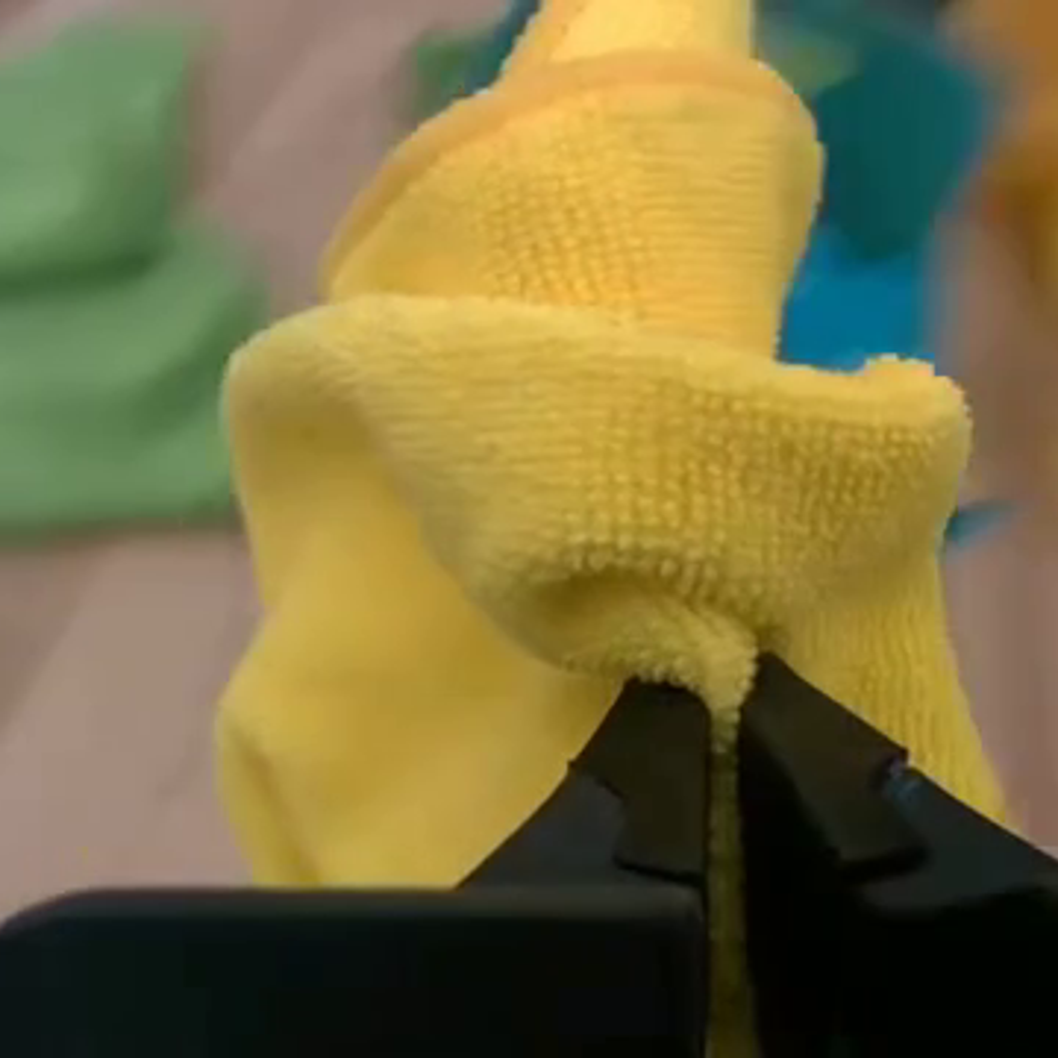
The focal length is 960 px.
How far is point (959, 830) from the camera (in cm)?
6.5
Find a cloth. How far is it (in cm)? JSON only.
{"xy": [568, 501], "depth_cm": 9.6}
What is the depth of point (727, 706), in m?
0.088
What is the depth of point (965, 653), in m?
0.375
